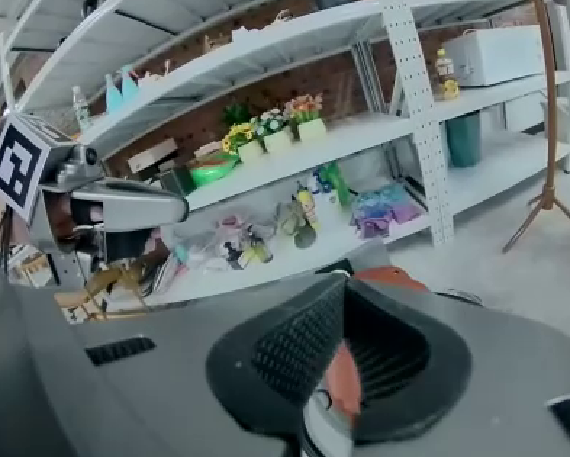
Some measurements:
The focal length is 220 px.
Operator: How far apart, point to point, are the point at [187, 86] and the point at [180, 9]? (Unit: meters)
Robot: 0.432 m
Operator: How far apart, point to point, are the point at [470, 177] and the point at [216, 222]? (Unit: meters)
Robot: 1.464 m
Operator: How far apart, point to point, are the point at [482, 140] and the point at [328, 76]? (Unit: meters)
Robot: 1.134 m
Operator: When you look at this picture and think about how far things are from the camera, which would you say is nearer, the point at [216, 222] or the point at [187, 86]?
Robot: the point at [187, 86]
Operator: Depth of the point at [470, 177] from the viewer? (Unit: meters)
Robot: 0.813 m
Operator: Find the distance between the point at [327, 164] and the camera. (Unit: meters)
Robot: 1.154 m
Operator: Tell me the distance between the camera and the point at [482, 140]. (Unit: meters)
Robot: 0.984 m
